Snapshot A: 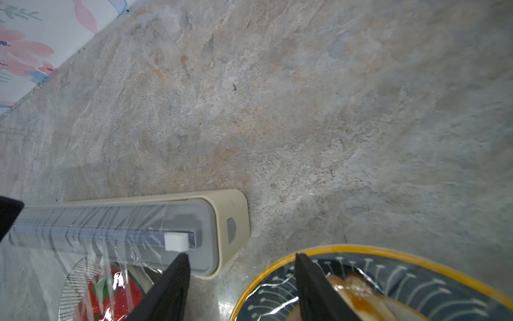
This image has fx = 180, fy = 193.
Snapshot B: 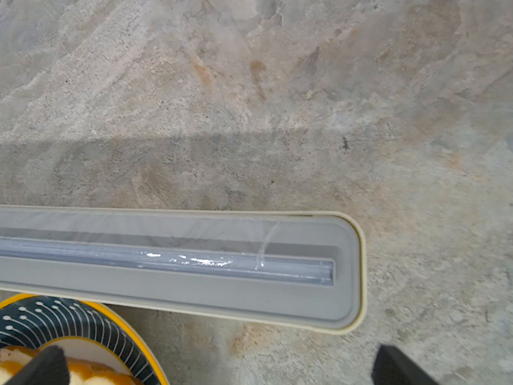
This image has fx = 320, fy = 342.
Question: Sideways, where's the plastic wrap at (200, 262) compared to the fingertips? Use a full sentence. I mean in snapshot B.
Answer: Measured left/right from the fingertips, the plastic wrap at (200, 262) sits 1.6 cm to the left.

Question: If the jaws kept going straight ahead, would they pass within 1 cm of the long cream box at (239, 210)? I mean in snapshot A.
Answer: no

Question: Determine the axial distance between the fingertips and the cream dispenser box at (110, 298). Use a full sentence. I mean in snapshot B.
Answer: Along the tool axis, the cream dispenser box at (110, 298) sits beyond the tool tip by 7.7 cm.

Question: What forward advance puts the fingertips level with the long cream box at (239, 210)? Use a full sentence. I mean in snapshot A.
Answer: Depth-wise, along the approach, the long cream box at (239, 210) lies in front of the fingers by 6.3 cm.

